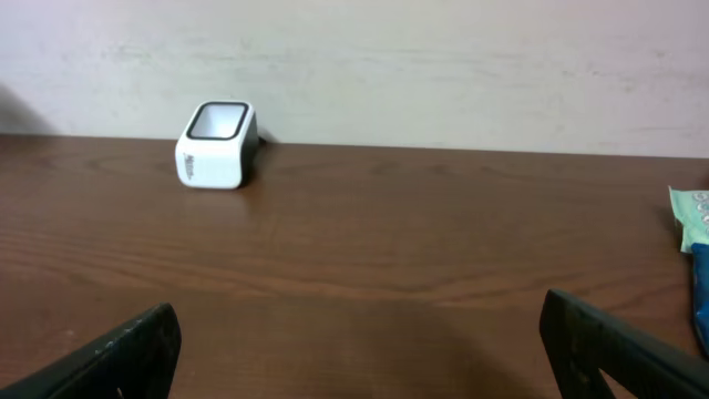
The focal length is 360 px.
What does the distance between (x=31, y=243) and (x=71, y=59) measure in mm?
357

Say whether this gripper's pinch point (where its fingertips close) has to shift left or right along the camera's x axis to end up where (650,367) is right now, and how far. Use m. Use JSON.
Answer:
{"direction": "right", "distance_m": 0.052}

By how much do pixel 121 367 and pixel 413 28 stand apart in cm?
54.7

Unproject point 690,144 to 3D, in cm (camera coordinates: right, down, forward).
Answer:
(54.6, -8.6, 57.3)

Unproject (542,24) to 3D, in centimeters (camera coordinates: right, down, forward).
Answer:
(27.0, -24.5, 50.4)

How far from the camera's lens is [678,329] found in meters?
0.29

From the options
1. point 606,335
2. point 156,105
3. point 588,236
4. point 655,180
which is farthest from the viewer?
point 156,105

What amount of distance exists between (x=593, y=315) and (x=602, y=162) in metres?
0.61

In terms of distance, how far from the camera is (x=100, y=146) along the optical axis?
610mm

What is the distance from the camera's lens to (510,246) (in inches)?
15.21

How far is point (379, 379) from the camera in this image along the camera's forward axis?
25.6 cm

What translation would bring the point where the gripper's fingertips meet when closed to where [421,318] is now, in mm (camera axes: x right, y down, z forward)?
(60, 67, 208)

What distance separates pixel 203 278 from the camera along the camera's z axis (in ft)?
1.12

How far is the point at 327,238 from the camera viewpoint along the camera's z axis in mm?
396

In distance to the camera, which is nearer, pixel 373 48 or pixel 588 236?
pixel 588 236

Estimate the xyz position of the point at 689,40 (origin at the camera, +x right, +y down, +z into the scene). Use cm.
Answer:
(47.2, -22.0, 49.9)

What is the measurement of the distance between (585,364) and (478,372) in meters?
0.21

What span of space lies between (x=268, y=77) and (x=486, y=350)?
489mm

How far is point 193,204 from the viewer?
0.45 m

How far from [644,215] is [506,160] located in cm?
19.3

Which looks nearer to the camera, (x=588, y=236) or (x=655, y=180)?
(x=588, y=236)

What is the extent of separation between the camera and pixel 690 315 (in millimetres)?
307

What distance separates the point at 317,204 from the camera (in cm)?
45.5

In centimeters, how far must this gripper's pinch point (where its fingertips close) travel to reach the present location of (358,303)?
23.0

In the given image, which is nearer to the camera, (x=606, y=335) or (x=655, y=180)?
(x=606, y=335)

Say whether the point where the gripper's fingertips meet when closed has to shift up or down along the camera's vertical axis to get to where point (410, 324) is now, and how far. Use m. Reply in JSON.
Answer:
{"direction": "down", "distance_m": 0.070}

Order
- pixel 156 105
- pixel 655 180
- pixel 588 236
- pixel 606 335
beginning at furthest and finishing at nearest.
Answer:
pixel 156 105 > pixel 655 180 > pixel 588 236 > pixel 606 335
